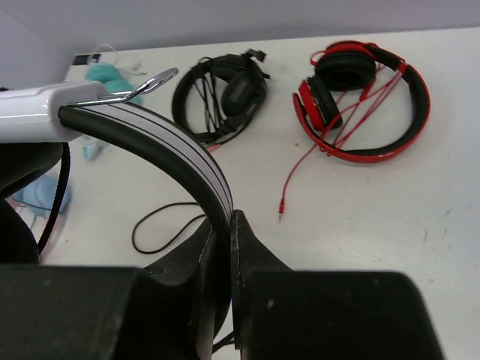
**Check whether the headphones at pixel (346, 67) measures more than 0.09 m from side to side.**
yep

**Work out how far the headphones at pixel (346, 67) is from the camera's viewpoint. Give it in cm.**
41.6 cm

